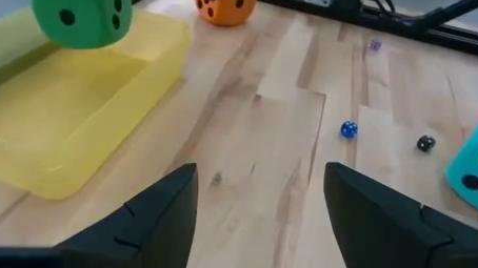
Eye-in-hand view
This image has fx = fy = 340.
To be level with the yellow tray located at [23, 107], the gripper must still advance 25 cm.
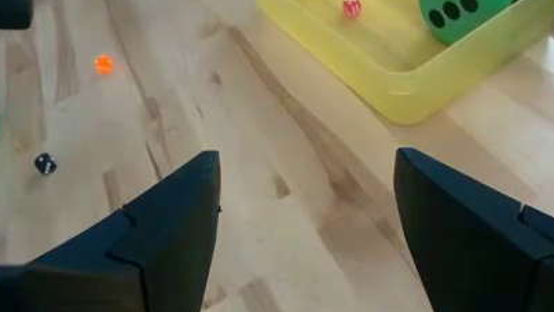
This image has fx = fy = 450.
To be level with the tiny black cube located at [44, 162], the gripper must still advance 26 cm.
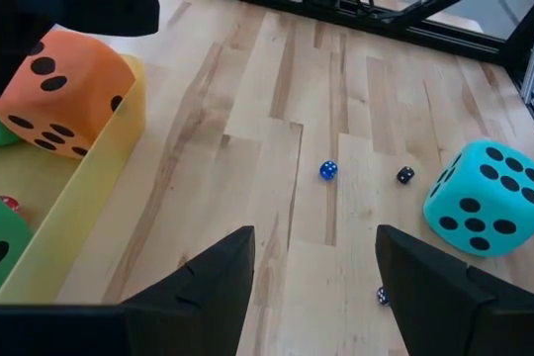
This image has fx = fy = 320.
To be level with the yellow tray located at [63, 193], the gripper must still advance 9 cm.
